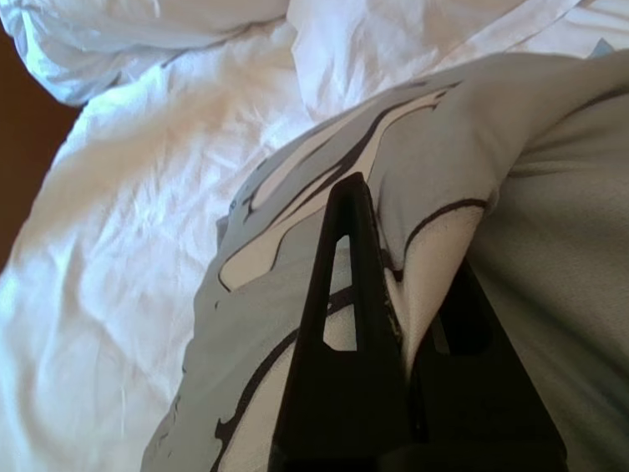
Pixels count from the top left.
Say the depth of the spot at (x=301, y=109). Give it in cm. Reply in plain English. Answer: Relative to the camera, the spot at (x=301, y=109) sits at a depth of 63.1 centimetres.
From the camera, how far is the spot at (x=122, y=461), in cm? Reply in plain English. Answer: Measured from the camera, the spot at (x=122, y=461) is 42.7 centimetres away.
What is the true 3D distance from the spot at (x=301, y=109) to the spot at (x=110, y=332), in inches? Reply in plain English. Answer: Measured point to point, the spot at (x=301, y=109) and the spot at (x=110, y=332) are 12.6 inches apart.
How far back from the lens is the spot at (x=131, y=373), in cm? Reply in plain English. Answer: The z-distance from the camera to the spot at (x=131, y=373) is 48.3 centimetres.
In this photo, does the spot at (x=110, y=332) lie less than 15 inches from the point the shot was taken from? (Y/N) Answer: N
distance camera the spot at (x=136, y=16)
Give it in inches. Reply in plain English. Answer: Measured from the camera, the spot at (x=136, y=16) is 30.8 inches away.
